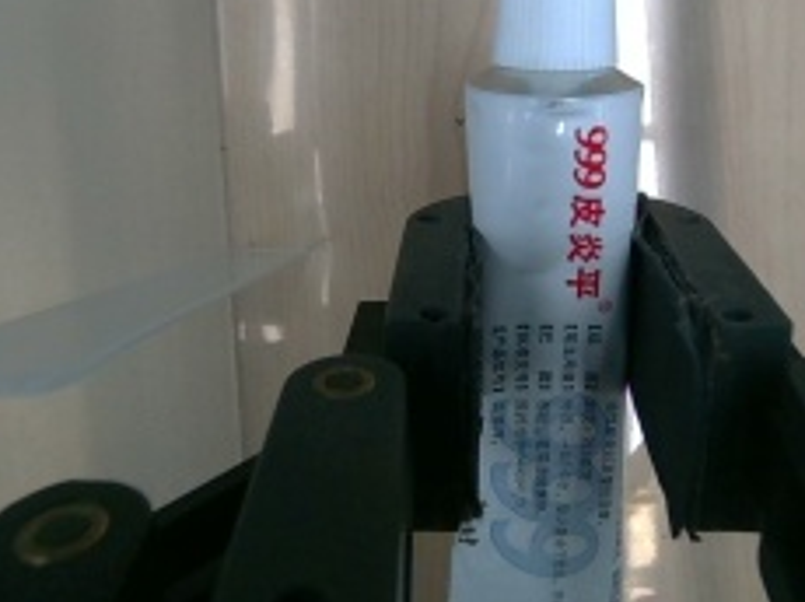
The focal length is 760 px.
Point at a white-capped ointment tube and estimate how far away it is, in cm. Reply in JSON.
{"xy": [551, 103], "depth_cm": 8.6}
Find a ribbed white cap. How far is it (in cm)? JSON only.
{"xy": [554, 15], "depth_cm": 8.9}
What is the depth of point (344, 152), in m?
0.150
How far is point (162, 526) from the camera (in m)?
0.062
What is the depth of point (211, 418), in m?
0.153
